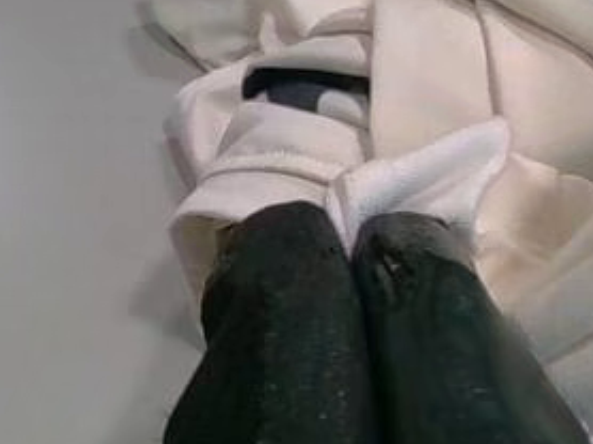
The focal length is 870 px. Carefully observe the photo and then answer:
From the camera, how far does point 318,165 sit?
0.657 feet

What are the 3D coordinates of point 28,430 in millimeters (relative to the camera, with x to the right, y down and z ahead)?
(-76, 58, 242)

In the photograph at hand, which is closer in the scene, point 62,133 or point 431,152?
point 431,152

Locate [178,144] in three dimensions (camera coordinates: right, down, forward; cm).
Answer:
(-4.7, -3.1, 33.9)

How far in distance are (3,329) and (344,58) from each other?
14.0 cm

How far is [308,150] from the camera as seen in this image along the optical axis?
20.8cm

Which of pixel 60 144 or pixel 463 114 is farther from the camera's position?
pixel 60 144

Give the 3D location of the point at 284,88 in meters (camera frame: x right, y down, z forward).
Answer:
(-0.004, -0.036, 0.236)

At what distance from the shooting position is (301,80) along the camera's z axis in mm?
234

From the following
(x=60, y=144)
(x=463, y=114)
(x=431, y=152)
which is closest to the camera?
(x=431, y=152)

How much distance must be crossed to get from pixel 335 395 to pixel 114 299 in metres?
0.222

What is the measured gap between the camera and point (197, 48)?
376 millimetres

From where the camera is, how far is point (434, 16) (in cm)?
22.1

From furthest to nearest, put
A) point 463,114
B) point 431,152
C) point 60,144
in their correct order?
point 60,144 → point 463,114 → point 431,152

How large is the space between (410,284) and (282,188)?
12.4cm

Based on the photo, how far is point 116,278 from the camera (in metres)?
0.284

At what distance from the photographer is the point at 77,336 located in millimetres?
267

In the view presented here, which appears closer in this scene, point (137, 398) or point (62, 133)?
point (137, 398)

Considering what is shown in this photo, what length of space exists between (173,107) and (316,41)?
11.7cm

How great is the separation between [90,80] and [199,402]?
0.341 meters

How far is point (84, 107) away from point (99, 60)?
4.0 centimetres

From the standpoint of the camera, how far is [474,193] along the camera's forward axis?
96mm

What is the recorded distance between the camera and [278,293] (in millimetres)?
72
